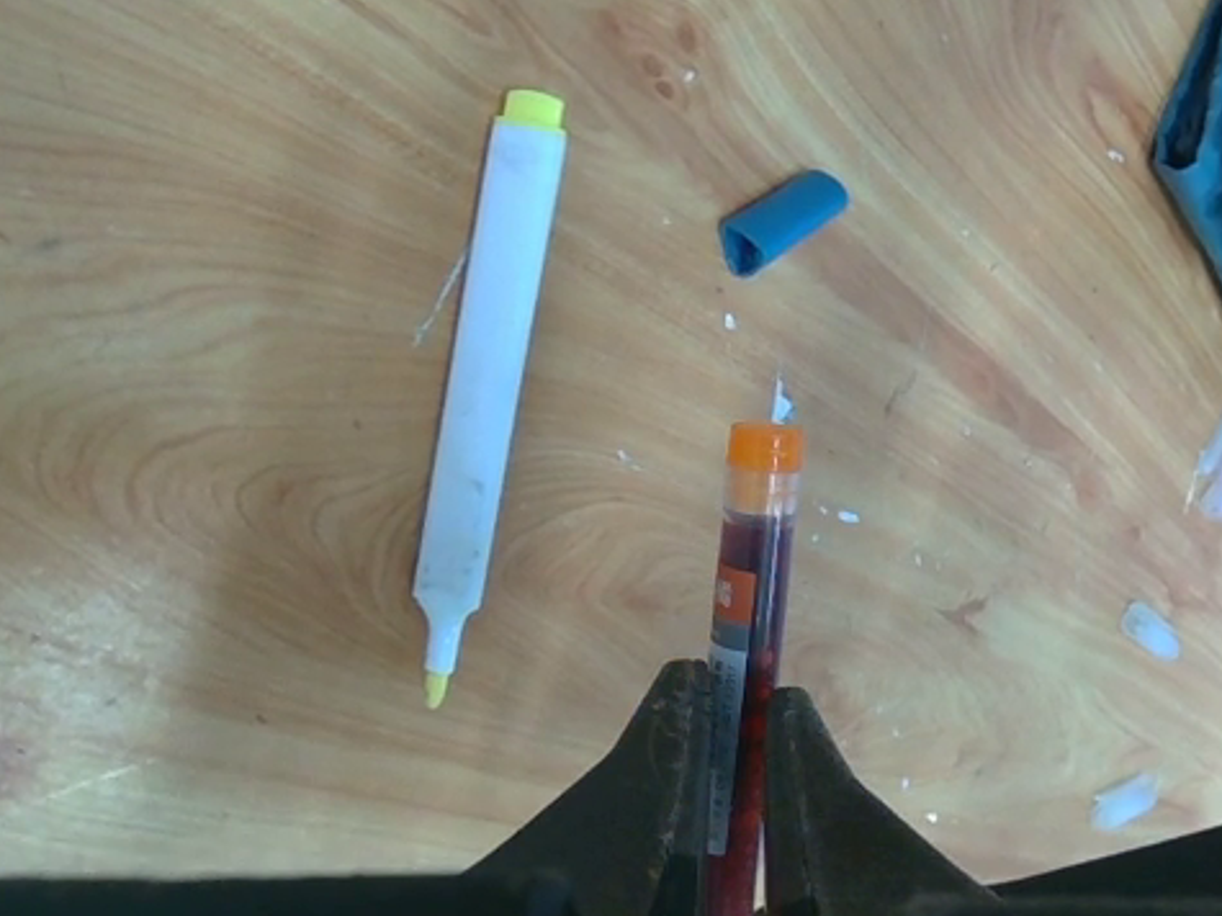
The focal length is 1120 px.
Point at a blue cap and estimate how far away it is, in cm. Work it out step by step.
Pixel: (803, 204)
Edges: (726, 255), (837, 180)
Size in pixels = √((837 - 726)² + (255 - 180)²) = 134 px
True size ≈ 3.1 cm
Depth = focal length · true size / size in pixels = 1120 · 3.1 / 134 = 25.9 cm
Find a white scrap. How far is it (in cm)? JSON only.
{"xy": [1130, 798], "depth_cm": 48.7}
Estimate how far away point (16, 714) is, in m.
0.17
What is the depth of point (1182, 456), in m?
0.44
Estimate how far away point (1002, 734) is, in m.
0.39
